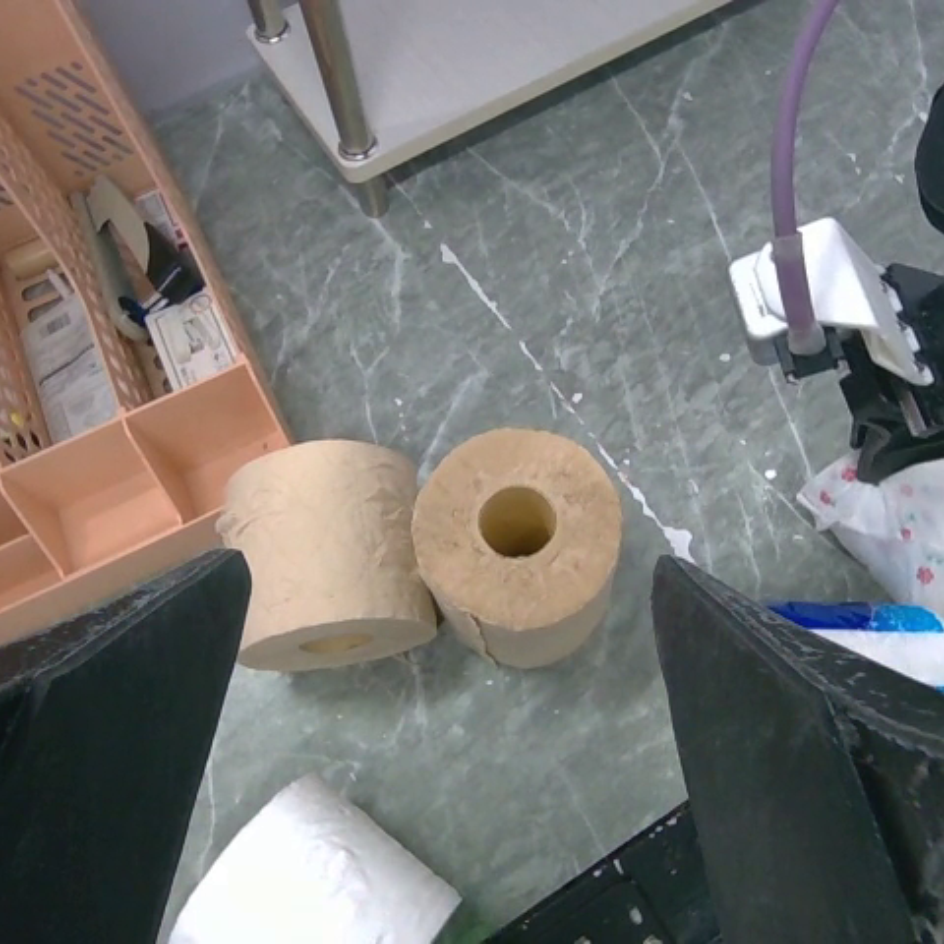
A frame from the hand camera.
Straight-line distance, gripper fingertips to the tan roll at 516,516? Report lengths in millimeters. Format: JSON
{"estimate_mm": 284}
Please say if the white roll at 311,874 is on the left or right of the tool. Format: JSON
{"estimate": "left"}
